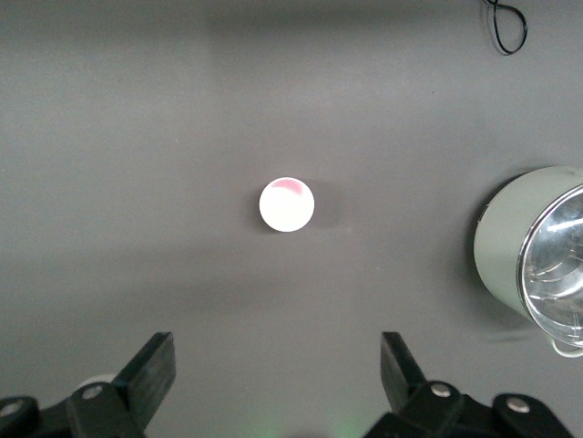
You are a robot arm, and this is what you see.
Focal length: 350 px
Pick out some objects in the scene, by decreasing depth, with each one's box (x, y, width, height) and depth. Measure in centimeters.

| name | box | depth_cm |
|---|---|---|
| white round object | [77, 373, 39, 17] | 63.4 |
| white round object | [259, 177, 55, 55] | 56.1 |
| white round object | [475, 167, 108, 189] | 47.1 |

